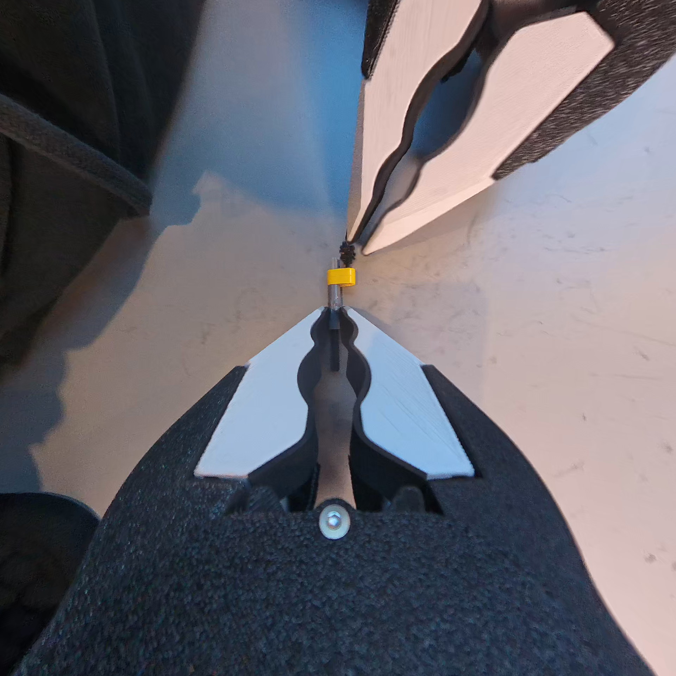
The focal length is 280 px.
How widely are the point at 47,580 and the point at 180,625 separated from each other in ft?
0.551

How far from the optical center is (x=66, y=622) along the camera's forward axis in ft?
0.141

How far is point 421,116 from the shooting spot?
0.533 feet

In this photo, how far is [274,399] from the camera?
0.269 feet

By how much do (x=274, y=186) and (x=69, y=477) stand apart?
0.199m

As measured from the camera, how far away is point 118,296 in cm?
16.4

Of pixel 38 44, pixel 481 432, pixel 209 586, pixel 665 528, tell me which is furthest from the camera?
pixel 665 528

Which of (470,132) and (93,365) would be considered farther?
(93,365)

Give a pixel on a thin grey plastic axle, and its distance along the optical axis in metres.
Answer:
(334, 292), 0.152 metres

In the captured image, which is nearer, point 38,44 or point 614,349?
point 38,44

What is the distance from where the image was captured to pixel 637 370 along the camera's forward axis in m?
0.147

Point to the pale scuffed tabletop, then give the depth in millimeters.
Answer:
[548, 329], 151 millimeters

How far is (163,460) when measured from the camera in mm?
66

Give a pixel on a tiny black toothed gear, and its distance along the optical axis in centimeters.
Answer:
(347,252), 15.2 centimeters

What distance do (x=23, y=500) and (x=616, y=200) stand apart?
14.09 inches

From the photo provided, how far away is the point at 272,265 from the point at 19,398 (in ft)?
0.535

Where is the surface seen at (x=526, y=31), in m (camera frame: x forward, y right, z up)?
(0.084, 0.056, 0.091)

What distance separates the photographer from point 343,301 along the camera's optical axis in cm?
15.8

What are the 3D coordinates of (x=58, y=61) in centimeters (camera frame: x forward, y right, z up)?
(10.6, -10.5, 10.3)

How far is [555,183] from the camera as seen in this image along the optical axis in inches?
6.16
